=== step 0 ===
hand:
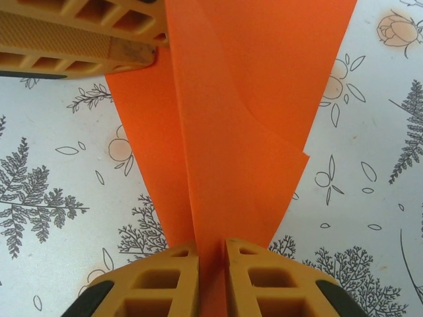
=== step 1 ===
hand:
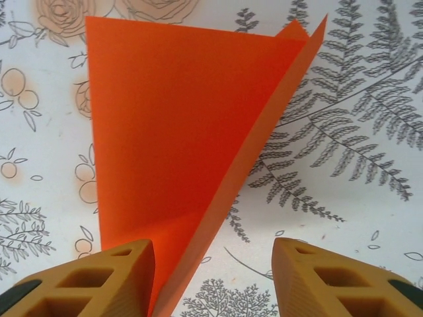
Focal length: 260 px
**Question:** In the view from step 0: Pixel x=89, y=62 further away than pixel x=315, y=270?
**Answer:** Yep

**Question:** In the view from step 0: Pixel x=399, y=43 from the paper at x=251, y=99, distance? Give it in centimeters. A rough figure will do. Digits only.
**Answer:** 8

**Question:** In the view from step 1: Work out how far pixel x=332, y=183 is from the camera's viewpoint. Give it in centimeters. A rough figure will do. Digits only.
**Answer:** 11

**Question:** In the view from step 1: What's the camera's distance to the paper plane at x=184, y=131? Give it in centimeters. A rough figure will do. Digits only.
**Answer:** 11

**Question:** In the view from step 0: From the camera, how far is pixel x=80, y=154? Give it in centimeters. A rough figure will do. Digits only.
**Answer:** 11

